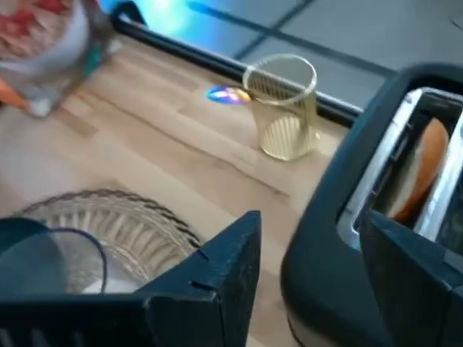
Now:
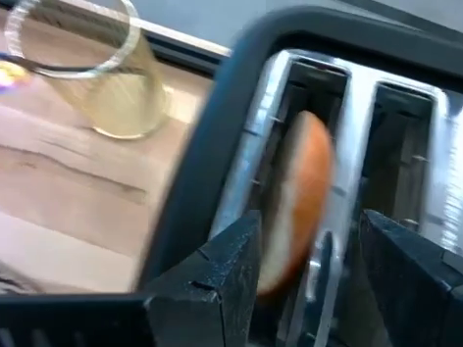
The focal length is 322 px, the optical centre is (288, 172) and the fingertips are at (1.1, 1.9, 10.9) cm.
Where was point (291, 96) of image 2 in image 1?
[416, 122]
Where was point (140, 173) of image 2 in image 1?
[287, 183]
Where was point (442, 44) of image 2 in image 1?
out of view
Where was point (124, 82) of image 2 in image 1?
[288, 122]
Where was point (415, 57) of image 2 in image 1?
out of view
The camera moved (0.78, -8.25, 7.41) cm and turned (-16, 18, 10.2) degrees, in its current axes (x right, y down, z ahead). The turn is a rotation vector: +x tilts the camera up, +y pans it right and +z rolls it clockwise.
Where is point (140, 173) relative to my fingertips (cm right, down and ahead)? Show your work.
Same point in image 1: (287, 183)
Lens distortion: small
With the camera's turn undone = (287, 183) rotated by (16, -18, -10.2) degrees = (174, 99)
Disparity in y = 99 − 173 = -74 px
Pixels from centre = 99 − 172 = -73 px
Depth = (focal length × move down − pixels from centre × move ahead) / disparity = (322 × (-8.25) − (-73) × 7.41) / (-74) = (-2656.5 − (-540.93)) / (-74) = -2115.57 / (-74) = 28.6 cm
Right of the camera = (x − centre x) × depth / focal length = (140 − 288) × 28.6 / 322 = -13.1 cm
Down from the camera = (y − centre y) × depth / focal length = (173 − 172) × 28.6 / 322 = 0.1 cm
From the fingertips = (right, down, depth) − fingertips = (-13.1, 0.1, 28.6) − (1.1, 1.9, 10.9) = (-14.2, -1.8, 17.7) cm
Would closing now pinch that exact spot? no
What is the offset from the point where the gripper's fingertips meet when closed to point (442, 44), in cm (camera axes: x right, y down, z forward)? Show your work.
Same point in image 1: out of view, so can't triangulate
Depth ≈ 15.5 cm
Right of the camera = (x − centre x) × depth / focal length = (442 − 288) × 15.5 / 322 = 7.4 cm
Down from the camera = (y − centre y) × depth / focal length = (44 − 172) × 15.5 / 322 = -6.2 cm
From the fingertips = (right, down, depth) − fingertips = (7.4, -6.2, 15.5) − (1.1, 1.9, 10.9) = (6.3, -8.1, 4.6) cm
Would closing now pinch that exact spot? no
